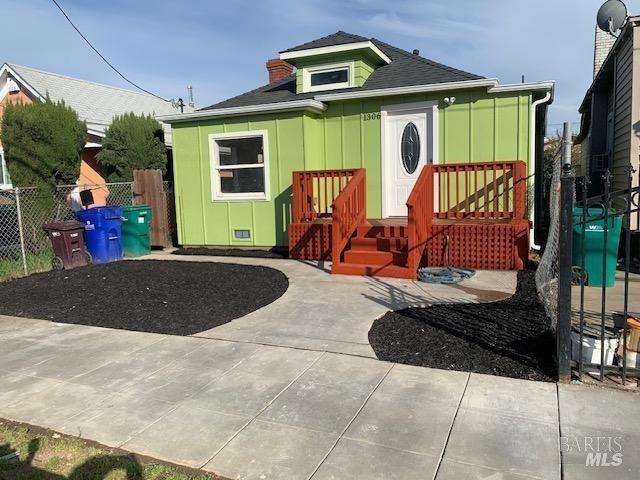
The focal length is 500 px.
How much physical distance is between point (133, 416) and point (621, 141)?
9.62 m

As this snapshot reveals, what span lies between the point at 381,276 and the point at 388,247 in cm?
64

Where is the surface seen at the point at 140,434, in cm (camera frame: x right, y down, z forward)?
(-112, 121, 313)

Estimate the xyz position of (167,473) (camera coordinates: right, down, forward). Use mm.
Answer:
(-820, 1255, 2705)

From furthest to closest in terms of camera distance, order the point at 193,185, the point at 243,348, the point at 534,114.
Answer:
the point at 193,185 > the point at 534,114 > the point at 243,348

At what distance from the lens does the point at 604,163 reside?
1195 cm

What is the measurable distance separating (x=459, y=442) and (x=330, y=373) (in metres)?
1.29

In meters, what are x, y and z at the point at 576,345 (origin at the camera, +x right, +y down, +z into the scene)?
(1.95, 0.80, 3.82)

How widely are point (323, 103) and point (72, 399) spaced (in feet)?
24.6

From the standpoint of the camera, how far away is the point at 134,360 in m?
4.44

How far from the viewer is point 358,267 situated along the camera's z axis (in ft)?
24.9

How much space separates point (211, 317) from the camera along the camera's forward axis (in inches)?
224

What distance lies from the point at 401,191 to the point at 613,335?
237 inches

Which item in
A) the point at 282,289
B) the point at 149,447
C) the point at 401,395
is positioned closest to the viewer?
the point at 149,447

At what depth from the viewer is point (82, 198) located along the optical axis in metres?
9.32

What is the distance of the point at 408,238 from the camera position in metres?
7.26

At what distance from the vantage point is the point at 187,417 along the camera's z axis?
333 centimetres

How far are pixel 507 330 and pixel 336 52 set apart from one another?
7.26 meters

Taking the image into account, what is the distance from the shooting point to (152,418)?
10.9ft

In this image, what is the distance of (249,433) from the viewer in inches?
122

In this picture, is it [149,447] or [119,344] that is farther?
[119,344]

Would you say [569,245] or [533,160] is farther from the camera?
[533,160]

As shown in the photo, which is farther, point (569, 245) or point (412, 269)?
point (412, 269)
